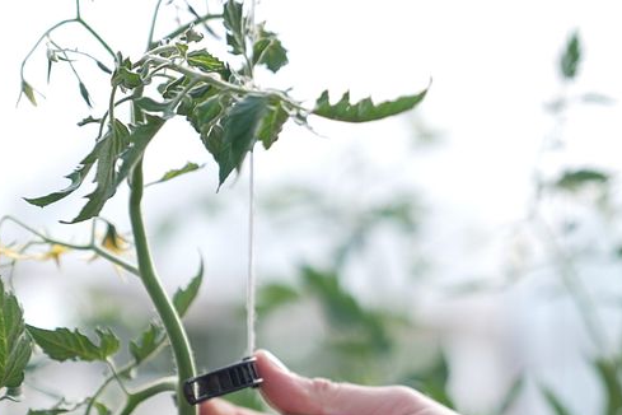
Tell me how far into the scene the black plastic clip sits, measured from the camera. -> 528 mm
